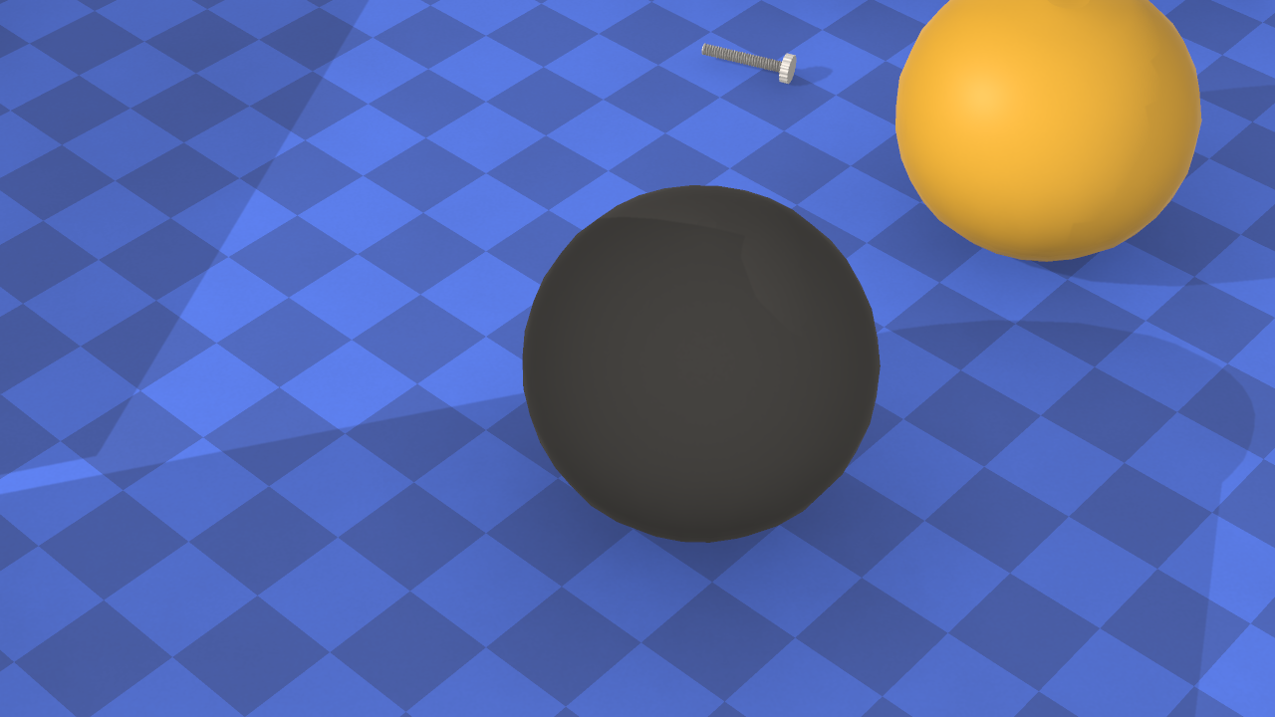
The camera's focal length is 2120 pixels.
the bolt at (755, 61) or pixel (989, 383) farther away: the bolt at (755, 61)
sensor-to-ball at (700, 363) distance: 36.4cm
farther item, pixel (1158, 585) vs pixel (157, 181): pixel (157, 181)
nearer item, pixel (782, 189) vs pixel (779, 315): pixel (779, 315)
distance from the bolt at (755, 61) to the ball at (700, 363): 17.5cm
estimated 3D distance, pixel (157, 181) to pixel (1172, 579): 24.4cm
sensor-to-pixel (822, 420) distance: 37.3cm
